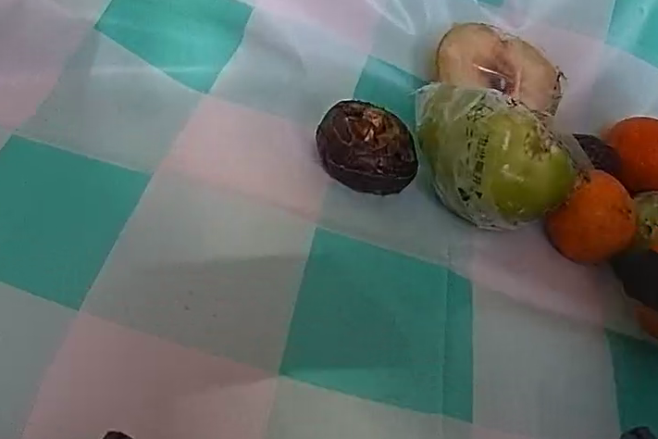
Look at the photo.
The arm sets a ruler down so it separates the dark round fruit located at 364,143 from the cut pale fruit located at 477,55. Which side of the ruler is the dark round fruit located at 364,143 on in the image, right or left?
Left.
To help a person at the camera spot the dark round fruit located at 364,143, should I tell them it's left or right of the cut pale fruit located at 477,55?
Left.
